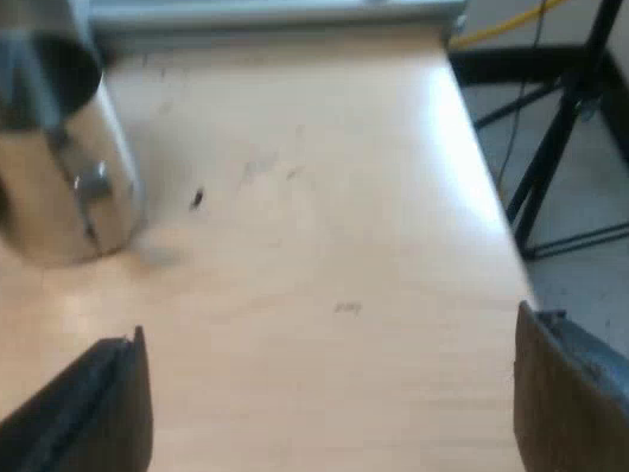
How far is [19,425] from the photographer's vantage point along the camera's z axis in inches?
3.20

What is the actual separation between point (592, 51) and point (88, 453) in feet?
3.226

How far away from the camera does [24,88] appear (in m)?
0.348

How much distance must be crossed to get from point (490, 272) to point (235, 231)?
0.133 meters

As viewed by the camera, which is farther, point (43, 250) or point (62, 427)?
point (43, 250)

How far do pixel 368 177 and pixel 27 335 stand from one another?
19.5 cm

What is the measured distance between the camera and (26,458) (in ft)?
0.245

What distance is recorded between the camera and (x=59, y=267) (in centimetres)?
36.6

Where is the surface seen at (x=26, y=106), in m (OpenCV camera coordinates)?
(-0.138, -0.062, 0.350)

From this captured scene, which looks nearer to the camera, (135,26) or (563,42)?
(135,26)

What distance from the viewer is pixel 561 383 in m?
0.100

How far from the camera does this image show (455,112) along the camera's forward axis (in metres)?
0.447

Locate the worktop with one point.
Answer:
(318, 208)

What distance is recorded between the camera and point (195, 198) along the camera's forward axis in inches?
15.63

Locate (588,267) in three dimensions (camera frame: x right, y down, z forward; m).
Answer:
(0.513, 0.059, 1.367)

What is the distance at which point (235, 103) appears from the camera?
448mm

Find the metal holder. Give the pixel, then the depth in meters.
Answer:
[39,160], 0.308 meters

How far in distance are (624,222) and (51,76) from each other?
1.327m

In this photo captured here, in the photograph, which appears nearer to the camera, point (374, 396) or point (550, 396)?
point (550, 396)
